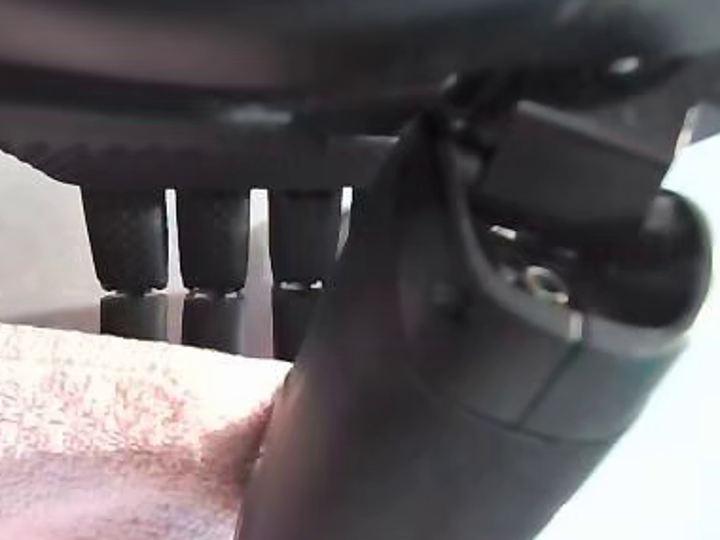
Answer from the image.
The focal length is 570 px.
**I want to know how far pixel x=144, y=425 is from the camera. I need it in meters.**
I'd estimate 0.086 meters.

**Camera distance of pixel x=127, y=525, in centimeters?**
Around 9.7 centimeters.

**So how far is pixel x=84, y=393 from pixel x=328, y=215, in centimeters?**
Somewhere around 6.8 centimeters.

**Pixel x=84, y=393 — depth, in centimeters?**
About 8.4 centimeters.

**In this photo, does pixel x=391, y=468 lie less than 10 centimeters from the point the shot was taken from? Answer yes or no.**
Yes

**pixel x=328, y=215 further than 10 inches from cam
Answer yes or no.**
No

